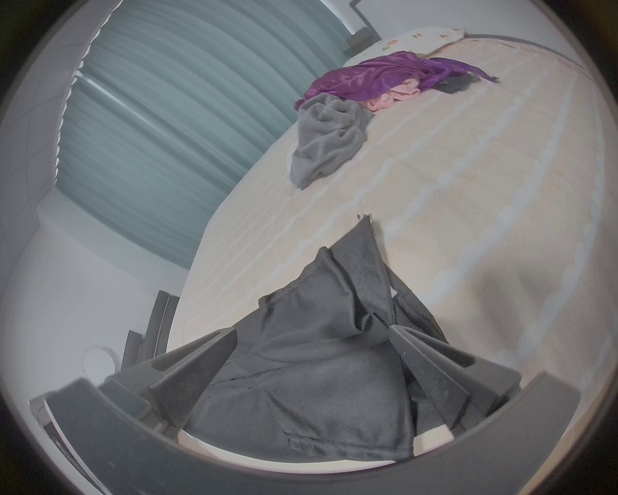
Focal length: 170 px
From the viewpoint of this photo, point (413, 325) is 4.2 inches away.
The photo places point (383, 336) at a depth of 4.3 inches.
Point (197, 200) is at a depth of 61.7 inches.
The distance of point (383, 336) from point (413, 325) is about 1.0 inches.
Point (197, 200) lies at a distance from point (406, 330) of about 79.9 inches.
